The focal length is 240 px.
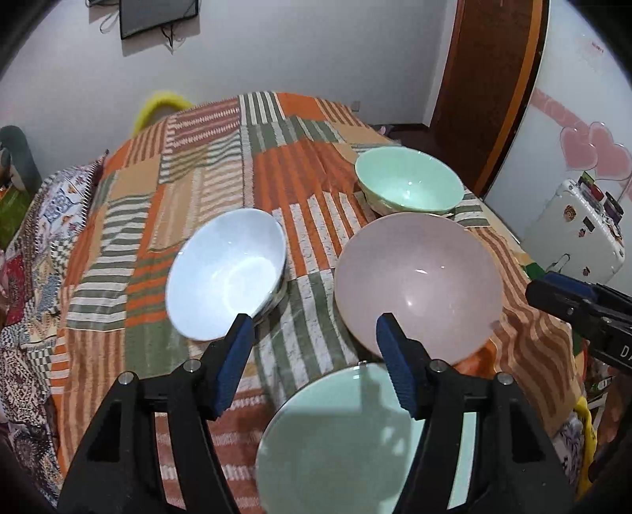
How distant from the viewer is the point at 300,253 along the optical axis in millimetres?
259

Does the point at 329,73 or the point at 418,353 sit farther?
the point at 329,73

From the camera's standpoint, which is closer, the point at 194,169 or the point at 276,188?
the point at 276,188

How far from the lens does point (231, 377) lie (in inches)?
3.01

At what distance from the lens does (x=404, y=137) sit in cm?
181.1

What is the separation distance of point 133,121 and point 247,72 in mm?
690

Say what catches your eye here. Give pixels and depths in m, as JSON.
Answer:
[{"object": "striped bedspread", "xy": [300, 166], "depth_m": 0.365}, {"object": "plate", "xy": [340, 443], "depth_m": 0.158}]

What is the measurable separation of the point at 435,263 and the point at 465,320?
0.234ft

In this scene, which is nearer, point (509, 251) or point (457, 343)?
point (457, 343)

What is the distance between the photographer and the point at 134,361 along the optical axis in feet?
0.687

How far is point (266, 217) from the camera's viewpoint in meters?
0.238

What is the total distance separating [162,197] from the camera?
38.2cm

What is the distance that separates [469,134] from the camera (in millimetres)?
1531

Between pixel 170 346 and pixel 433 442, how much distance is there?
0.269m

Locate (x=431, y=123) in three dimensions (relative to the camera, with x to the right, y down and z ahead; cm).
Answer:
(107.4, -123.2, 184.6)

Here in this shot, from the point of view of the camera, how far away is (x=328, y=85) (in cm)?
131.2

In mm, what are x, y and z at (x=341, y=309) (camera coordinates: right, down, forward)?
(20, 43, 190)

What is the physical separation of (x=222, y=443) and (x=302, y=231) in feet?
0.798
